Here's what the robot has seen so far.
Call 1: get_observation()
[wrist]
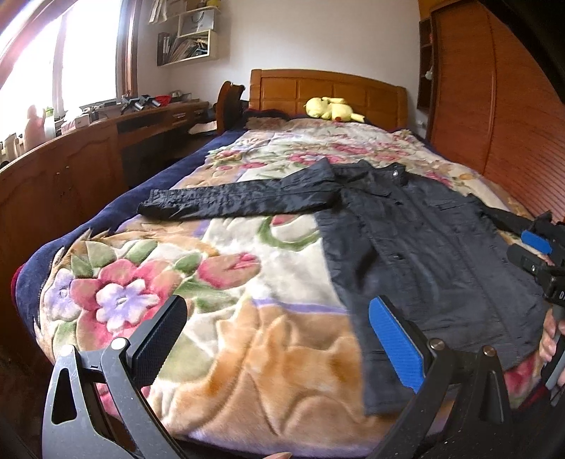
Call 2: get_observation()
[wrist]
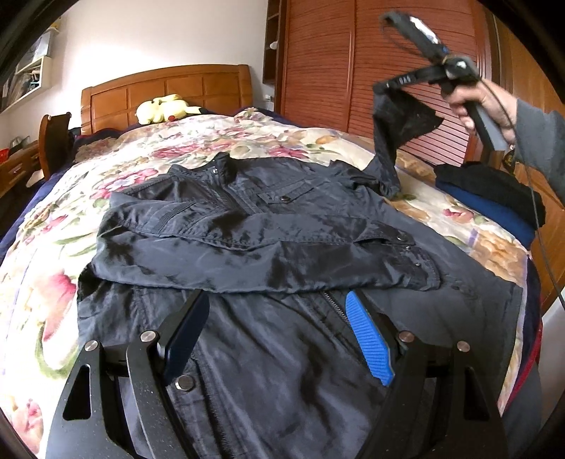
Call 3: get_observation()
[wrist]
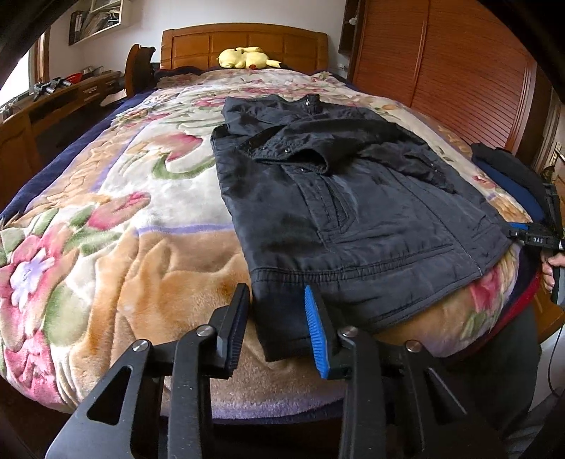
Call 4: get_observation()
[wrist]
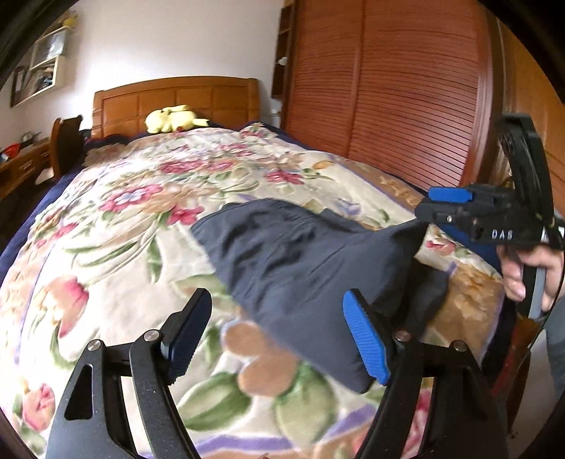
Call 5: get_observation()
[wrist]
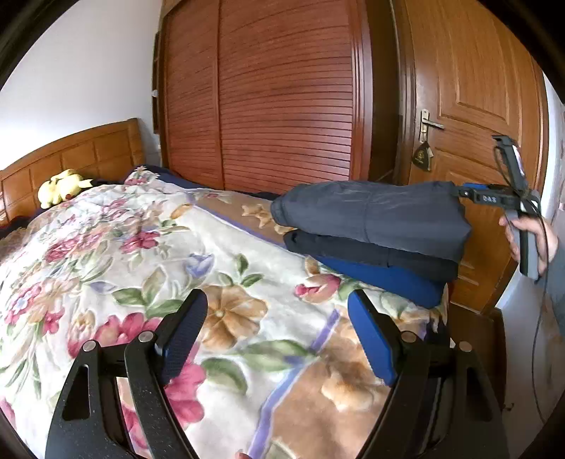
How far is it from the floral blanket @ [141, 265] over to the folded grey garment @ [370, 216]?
53.5 centimetres.

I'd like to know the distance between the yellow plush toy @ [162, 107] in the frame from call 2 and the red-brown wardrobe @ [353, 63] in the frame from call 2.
119.4 centimetres.

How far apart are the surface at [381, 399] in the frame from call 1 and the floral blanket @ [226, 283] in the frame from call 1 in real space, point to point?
19.4 centimetres.

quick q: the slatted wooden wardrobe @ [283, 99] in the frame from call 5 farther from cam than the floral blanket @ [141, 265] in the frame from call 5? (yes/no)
Yes.

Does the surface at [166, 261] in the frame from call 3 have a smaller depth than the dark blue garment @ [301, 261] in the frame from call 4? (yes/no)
Yes.

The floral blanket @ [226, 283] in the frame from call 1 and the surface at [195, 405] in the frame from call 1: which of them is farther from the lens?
The floral blanket @ [226, 283] in the frame from call 1.

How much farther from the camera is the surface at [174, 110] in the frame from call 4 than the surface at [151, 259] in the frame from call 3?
109.5 centimetres.

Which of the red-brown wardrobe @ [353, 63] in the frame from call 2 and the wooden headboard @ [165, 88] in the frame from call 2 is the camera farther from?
The wooden headboard.

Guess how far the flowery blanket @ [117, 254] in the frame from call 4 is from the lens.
33.0 centimetres.

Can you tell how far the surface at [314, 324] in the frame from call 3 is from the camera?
9.0 centimetres.

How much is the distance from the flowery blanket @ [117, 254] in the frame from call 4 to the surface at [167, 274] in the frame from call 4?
13.1 centimetres.

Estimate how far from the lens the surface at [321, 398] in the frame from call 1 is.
12.4 centimetres.

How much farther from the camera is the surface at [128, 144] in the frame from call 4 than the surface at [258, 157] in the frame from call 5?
20.5 centimetres.

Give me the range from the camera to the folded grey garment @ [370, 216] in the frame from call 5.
33.4 centimetres.

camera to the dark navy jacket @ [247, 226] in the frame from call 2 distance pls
31.0 centimetres.

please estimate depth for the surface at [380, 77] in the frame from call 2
71.4 centimetres.

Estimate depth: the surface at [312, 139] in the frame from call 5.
67.1 centimetres.

